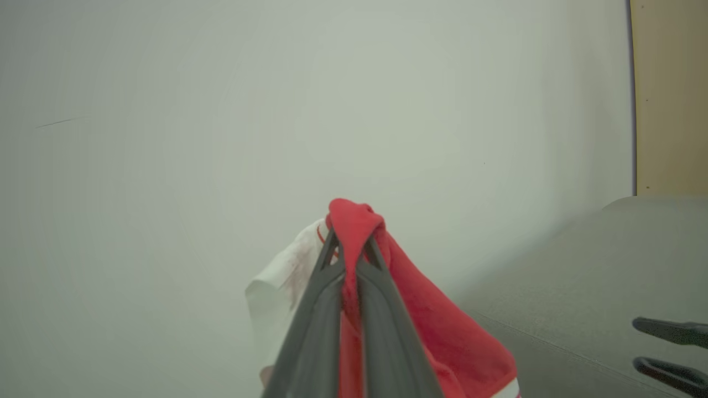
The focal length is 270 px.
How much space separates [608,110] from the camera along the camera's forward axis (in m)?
1.200

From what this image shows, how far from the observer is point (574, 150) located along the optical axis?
1.109m

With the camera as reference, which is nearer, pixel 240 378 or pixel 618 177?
pixel 240 378

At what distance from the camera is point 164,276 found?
1.753ft

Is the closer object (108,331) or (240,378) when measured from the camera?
(108,331)

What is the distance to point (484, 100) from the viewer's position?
2.822 feet

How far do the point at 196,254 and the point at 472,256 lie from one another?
0.809 metres

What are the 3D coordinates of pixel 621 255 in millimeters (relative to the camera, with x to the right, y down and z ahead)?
(639, 108, 617)

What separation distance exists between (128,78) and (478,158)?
919mm

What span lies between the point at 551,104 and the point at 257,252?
1.166m

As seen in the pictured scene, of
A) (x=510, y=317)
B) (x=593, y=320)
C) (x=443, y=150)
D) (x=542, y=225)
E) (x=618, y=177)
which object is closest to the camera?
(x=593, y=320)

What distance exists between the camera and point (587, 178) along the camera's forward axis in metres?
1.179

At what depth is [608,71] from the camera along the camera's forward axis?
3.818ft

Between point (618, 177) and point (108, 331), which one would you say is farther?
point (618, 177)

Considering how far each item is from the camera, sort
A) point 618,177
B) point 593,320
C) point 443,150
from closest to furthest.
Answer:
point 593,320 < point 443,150 < point 618,177

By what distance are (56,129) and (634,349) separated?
1028 mm

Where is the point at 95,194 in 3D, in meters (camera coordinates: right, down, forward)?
(-0.483, -0.031, 0.480)

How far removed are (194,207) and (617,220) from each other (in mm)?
1231

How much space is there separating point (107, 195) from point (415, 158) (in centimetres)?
71.4

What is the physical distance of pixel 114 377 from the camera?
50.1cm

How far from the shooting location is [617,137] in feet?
4.180

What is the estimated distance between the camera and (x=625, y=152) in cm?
131.8

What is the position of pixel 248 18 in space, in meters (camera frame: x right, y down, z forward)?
(-0.230, -0.417, 0.566)
